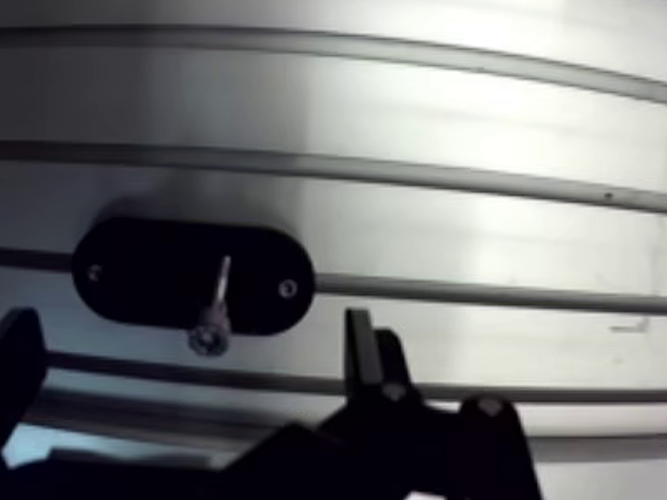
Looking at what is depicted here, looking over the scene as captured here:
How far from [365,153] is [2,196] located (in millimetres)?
161

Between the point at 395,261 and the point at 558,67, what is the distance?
11.0 cm

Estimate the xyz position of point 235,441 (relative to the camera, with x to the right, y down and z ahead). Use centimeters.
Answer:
(-4.6, 9.1, 29.0)

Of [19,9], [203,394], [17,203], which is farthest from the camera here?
[203,394]

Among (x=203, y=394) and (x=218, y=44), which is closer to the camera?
(x=218, y=44)

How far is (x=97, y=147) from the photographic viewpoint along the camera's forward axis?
256 millimetres

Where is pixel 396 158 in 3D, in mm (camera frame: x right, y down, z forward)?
(26, -37, 257)

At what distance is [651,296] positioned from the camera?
0.919 ft

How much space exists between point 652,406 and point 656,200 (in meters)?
0.111

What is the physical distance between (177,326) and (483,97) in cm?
15.8

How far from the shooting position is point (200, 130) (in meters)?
0.251

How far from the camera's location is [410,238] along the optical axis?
268 millimetres

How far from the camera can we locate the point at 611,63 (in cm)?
24.6

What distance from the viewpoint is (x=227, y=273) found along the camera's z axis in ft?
0.825

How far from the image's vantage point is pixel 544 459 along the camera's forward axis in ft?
0.969

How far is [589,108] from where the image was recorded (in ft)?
0.828

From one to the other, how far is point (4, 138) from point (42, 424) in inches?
5.39

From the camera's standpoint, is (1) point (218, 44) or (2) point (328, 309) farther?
(2) point (328, 309)

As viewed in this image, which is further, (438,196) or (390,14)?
(438,196)

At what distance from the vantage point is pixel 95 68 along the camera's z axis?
24.2 cm

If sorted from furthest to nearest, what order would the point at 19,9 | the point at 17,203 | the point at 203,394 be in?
the point at 203,394
the point at 17,203
the point at 19,9

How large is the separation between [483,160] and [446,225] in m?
0.031

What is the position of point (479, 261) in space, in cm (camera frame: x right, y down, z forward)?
(6.3, 0.5, 27.1)
